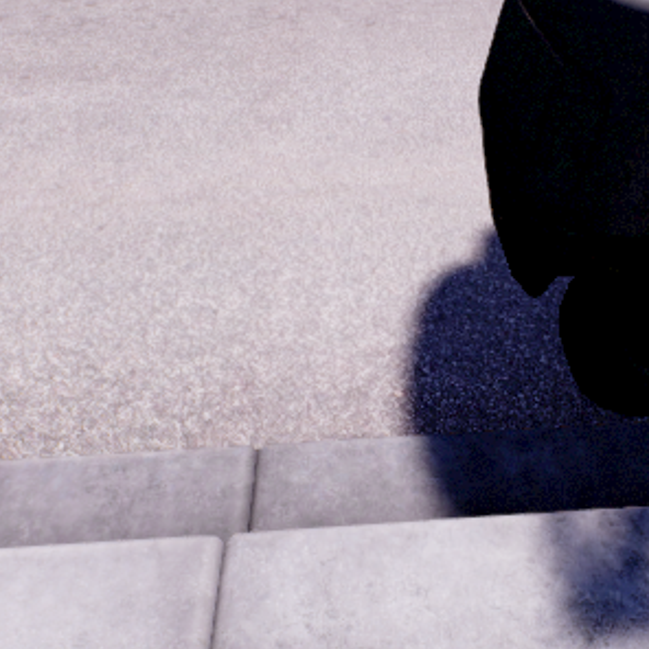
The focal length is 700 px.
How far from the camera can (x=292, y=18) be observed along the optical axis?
4429 millimetres

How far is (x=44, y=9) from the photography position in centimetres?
477

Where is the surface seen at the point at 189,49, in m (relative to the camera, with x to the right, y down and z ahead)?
(-0.75, -1.59, 4.17)

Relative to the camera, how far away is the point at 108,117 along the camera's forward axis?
361 centimetres

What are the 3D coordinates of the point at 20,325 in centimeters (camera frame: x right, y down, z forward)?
(-101, 0, 253)

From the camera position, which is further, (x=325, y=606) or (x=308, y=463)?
(x=308, y=463)

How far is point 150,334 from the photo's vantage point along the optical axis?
8.00 feet

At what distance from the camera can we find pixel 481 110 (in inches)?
78.5

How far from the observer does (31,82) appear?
3969 mm

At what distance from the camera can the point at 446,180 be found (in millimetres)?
2971

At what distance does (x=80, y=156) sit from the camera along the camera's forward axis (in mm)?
3345

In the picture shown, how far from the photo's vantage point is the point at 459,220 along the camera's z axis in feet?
9.05

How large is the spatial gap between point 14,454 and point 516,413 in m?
1.45

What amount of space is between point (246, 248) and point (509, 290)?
1.01 m

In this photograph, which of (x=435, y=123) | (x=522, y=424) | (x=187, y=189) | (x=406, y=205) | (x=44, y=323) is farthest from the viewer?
(x=435, y=123)

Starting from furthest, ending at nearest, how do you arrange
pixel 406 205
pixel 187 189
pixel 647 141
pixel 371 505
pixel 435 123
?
1. pixel 435 123
2. pixel 187 189
3. pixel 406 205
4. pixel 371 505
5. pixel 647 141

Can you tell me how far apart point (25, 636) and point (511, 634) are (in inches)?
36.5

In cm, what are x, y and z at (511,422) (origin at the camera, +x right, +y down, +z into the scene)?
(56, 29, 201)

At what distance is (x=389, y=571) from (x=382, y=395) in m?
0.77

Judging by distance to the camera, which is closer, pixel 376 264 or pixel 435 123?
pixel 376 264

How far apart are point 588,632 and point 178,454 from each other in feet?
3.76

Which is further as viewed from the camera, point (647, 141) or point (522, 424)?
point (522, 424)

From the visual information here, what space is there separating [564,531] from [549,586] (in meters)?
0.13
